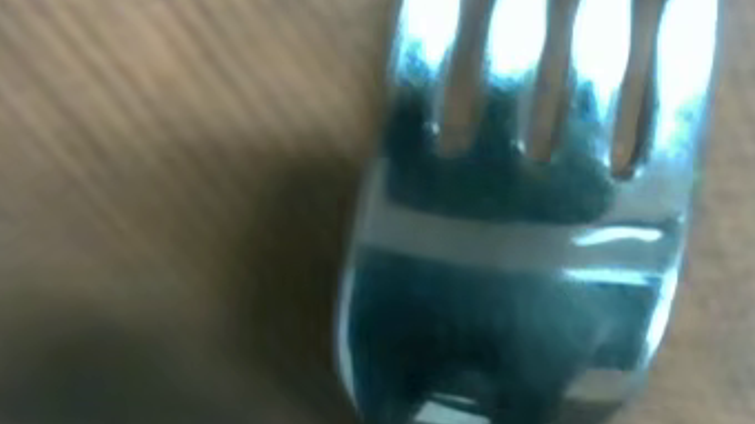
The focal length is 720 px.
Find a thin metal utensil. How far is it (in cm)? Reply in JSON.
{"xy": [514, 249], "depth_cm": 6.9}
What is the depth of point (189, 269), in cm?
7.8
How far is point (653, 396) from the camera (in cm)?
8.2
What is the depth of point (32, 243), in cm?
7.8
